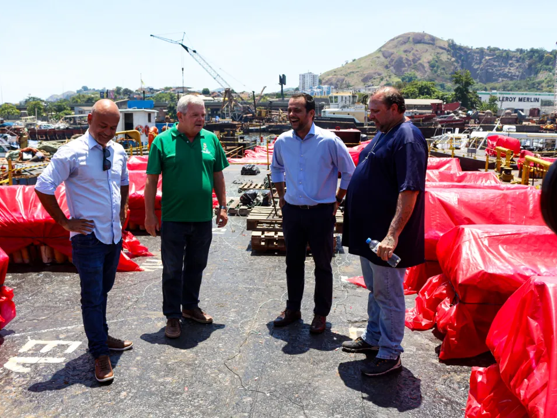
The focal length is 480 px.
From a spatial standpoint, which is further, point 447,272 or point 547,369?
point 447,272

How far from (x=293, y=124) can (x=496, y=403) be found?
8.14ft

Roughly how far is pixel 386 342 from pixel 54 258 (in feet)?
14.5

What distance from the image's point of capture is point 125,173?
12.5 feet

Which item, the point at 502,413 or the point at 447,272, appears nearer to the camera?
the point at 502,413

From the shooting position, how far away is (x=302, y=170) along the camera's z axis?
4051 millimetres

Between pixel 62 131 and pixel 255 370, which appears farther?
pixel 62 131

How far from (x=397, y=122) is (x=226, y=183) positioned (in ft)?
33.9

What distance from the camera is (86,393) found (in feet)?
10.3

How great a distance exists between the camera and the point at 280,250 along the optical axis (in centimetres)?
661

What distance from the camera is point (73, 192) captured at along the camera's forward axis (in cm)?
337

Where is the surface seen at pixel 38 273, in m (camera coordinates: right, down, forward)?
(-2.85, 0.77, 5.66)

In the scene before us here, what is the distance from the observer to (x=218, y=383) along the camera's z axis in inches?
129

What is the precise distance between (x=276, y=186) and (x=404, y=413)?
230 centimetres

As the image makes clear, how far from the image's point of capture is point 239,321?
4323 millimetres

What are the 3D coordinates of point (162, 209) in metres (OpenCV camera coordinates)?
(-0.99, 0.01, 4.10)

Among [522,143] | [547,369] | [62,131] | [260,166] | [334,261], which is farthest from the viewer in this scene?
[62,131]

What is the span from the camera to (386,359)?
11.1 ft

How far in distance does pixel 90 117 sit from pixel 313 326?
7.90 ft

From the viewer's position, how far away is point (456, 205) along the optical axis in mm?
5294

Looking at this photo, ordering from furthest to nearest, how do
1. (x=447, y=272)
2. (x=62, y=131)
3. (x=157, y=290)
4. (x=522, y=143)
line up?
1. (x=62, y=131)
2. (x=522, y=143)
3. (x=157, y=290)
4. (x=447, y=272)

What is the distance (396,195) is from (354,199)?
1.00 ft

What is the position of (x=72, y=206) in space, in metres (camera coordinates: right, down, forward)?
(-1.46, -0.02, 3.38)
